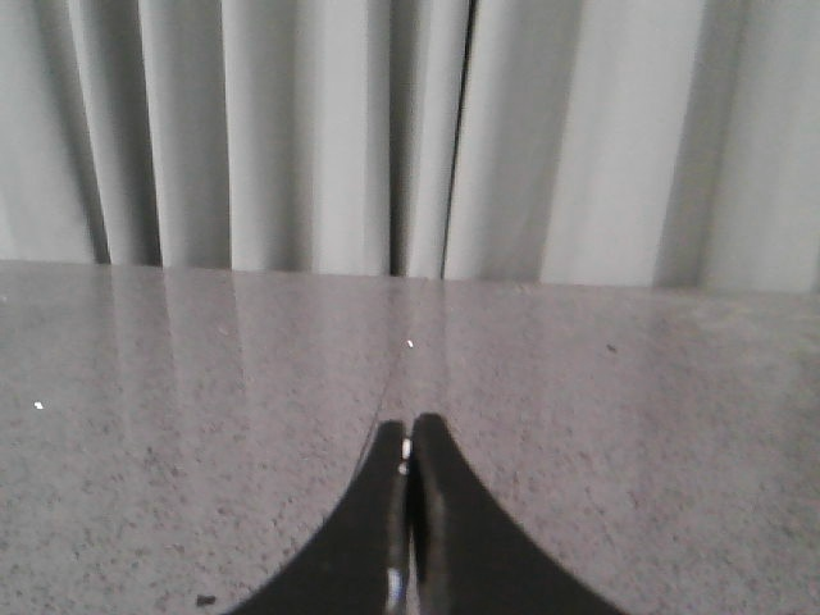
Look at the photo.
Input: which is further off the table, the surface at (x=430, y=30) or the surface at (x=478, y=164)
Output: the surface at (x=430, y=30)
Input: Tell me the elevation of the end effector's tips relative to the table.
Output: 5.0 inches
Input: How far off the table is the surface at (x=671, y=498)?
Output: 0.0 inches
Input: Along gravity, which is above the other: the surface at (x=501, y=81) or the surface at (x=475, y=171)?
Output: the surface at (x=501, y=81)
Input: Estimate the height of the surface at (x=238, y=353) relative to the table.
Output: 0.0 inches
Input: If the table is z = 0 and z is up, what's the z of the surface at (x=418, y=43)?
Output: 9.6 inches
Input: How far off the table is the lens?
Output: 7.6 inches
